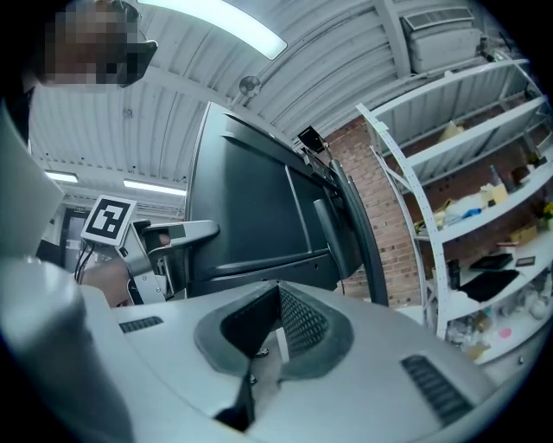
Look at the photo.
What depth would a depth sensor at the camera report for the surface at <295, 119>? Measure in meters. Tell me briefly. Roughly 1.61 m from the viewpoint.
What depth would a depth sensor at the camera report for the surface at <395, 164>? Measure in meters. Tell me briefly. Roughly 0.97 m from the viewpoint.
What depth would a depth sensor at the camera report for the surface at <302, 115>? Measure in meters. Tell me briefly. Roughly 1.54 m from the viewpoint.
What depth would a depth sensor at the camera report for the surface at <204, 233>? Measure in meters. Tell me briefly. Roughly 0.16 m from the viewpoint.
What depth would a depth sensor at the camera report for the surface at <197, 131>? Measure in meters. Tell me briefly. Roughly 1.45 m from the viewpoint.
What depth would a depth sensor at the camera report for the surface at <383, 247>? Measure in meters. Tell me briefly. Roughly 1.02 m from the viewpoint.
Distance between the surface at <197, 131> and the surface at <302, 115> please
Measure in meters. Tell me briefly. Roughly 1.50 m in a straight line.
